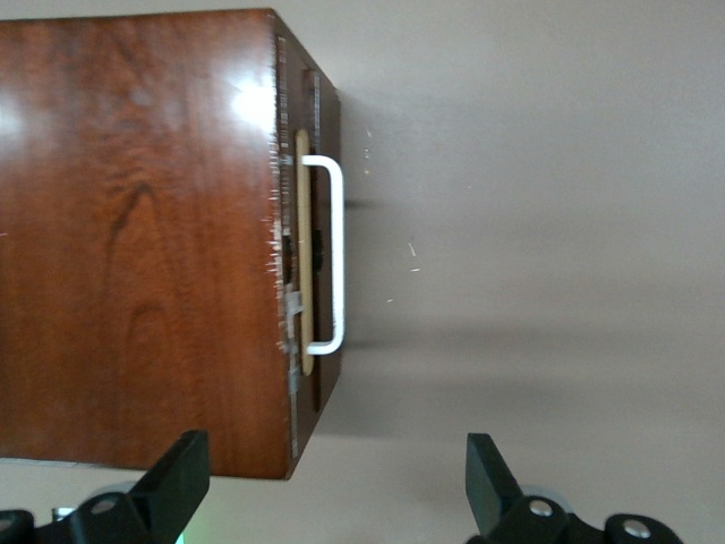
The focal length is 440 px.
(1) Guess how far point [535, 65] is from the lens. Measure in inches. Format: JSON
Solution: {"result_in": 18.2}
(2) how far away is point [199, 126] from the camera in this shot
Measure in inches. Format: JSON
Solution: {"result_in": 11.9}
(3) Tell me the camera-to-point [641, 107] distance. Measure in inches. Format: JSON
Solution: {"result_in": 18.0}
